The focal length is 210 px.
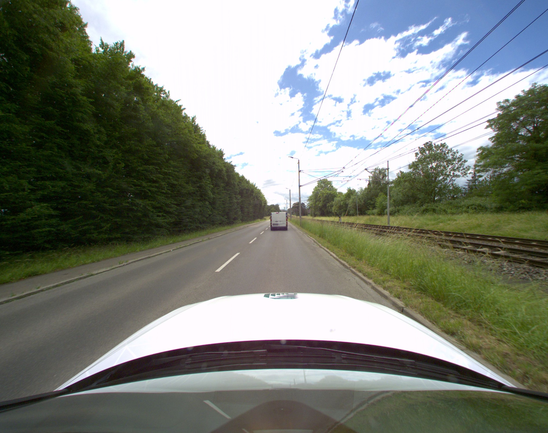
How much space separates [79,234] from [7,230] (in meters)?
2.36

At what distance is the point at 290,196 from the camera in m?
56.7

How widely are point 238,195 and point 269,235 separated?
28912 millimetres

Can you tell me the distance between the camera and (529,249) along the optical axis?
698 cm

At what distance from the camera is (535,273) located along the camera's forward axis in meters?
5.03

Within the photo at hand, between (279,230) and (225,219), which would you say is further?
(225,219)

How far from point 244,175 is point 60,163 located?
49090mm

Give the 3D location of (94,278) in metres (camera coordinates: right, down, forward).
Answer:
(-4.98, 1.70, 5.55)

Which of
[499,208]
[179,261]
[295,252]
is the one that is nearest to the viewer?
[179,261]

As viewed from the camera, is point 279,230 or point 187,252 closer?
point 187,252

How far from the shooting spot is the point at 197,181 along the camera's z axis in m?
22.7

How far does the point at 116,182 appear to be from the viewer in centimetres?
1151

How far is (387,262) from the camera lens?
16.3ft

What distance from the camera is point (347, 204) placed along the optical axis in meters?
69.4

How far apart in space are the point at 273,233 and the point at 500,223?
16.9 m

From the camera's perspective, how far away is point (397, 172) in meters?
51.7

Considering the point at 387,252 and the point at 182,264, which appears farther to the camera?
the point at 182,264

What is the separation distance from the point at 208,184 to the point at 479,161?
36891 mm

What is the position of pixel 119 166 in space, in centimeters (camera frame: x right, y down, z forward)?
(-860, -263, 1117)

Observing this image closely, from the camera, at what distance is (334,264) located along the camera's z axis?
6.46m

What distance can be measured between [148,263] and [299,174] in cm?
2178

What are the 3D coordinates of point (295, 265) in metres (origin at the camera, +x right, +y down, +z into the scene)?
(0.54, 1.52, 6.30)

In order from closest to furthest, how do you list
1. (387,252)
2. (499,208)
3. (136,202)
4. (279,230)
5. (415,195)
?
(387,252) < (136,202) < (279,230) < (499,208) < (415,195)
